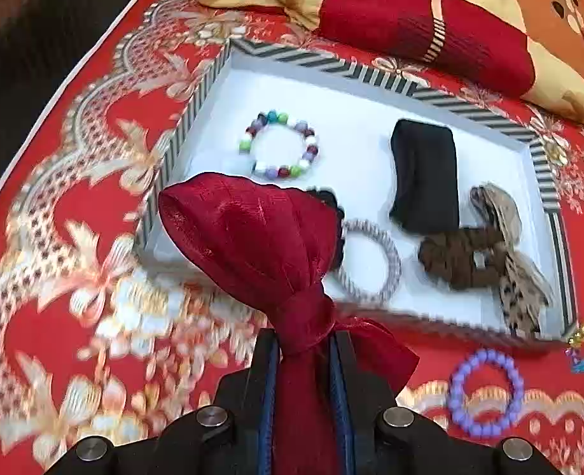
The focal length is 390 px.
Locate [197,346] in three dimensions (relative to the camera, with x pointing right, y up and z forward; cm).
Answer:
(-6.0, -6.8, 23.6)

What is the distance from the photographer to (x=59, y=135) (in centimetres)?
29.5

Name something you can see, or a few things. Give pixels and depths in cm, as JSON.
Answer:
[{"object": "red bow", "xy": [256, 242], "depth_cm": 11.6}]

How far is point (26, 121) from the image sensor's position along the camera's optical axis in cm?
41.4

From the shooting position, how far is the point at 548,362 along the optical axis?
267mm

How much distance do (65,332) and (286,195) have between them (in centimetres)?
19.4

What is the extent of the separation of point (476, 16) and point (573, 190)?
9.68 inches

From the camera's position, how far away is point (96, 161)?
0.288m

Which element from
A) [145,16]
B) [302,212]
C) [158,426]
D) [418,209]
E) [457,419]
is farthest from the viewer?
[145,16]

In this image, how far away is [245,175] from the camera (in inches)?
11.73

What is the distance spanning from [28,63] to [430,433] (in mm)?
544

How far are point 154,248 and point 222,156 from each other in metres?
0.096

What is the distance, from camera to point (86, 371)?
0.216 m

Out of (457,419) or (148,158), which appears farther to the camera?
(148,158)

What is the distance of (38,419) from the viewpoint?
194mm

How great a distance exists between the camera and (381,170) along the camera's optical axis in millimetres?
325

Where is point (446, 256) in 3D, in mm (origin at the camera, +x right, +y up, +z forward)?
(109, -13, 263)
